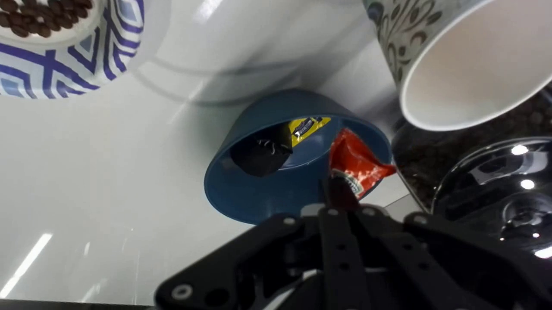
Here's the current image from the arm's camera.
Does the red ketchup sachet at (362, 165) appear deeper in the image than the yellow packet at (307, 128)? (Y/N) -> N.
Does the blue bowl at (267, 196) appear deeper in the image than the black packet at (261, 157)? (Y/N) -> Y.
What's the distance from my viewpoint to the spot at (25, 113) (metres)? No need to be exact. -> 0.27 metres or so.
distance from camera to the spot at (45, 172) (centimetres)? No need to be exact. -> That's 34 centimetres.
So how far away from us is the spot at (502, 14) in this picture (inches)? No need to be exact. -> It's about 7 inches away.
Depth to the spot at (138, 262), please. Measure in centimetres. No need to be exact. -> Roughly 55 centimetres.
